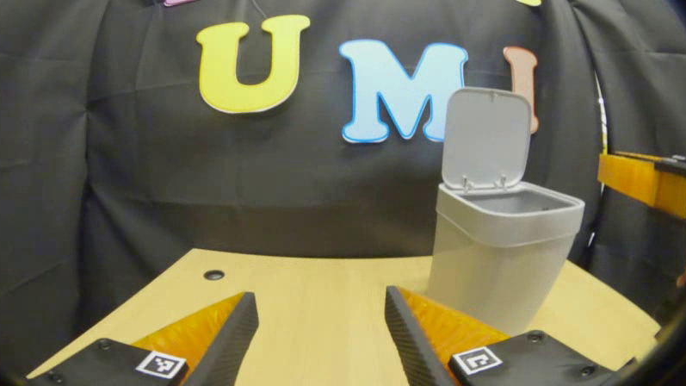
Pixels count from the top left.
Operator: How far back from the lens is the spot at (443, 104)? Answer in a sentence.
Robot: Seen from the camera, the spot at (443, 104) lies at a depth of 77.2 centimetres.
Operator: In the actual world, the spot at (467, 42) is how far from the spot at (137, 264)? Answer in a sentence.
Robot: As the crow flies, the spot at (467, 42) to the spot at (137, 264) is 156.3 centimetres.
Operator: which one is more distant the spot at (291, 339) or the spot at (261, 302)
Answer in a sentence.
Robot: Of the spot at (291, 339) and the spot at (261, 302), the more remote from the camera is the spot at (261, 302).
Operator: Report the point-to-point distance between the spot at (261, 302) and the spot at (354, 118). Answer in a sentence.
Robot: The actual distance between the spot at (261, 302) and the spot at (354, 118) is close to 61.0 centimetres.
